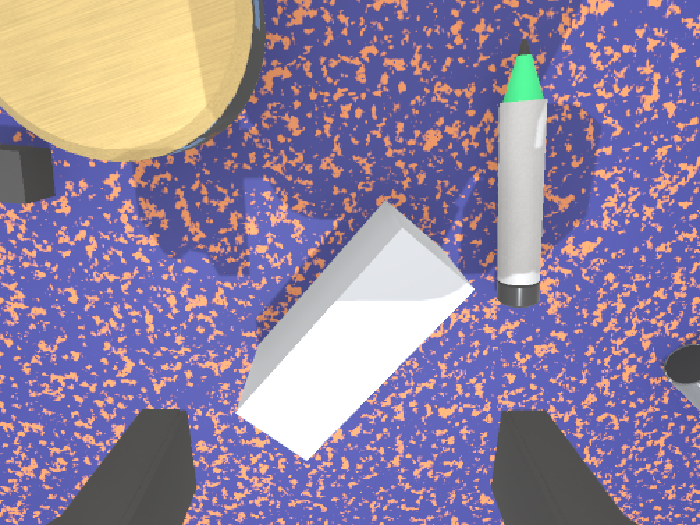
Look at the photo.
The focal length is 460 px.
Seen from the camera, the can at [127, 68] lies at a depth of 5.2in.
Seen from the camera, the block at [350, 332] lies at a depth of 5.7in.
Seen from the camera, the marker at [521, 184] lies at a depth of 6.5in.
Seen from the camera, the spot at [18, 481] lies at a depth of 8.4in.
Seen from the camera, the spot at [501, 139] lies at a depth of 6.5in.
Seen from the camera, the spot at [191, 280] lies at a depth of 7.4in.
